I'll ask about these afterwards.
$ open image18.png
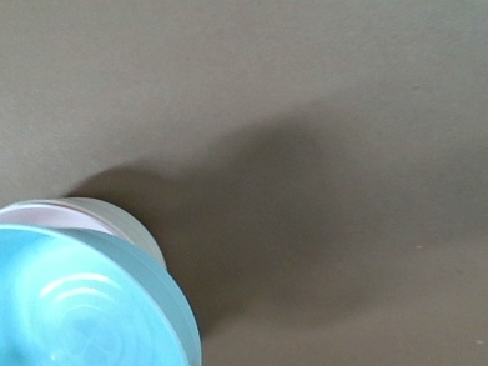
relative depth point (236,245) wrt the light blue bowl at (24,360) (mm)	71
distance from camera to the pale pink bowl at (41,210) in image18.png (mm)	221
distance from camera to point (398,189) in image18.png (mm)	252
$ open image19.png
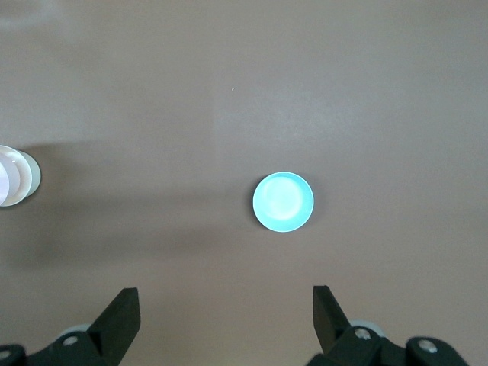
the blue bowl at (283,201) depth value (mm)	609
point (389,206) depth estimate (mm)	619
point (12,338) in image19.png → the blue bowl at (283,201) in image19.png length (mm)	668
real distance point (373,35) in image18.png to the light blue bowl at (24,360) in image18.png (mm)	219
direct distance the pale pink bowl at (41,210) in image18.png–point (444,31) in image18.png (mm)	205
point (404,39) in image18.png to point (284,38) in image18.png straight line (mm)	57
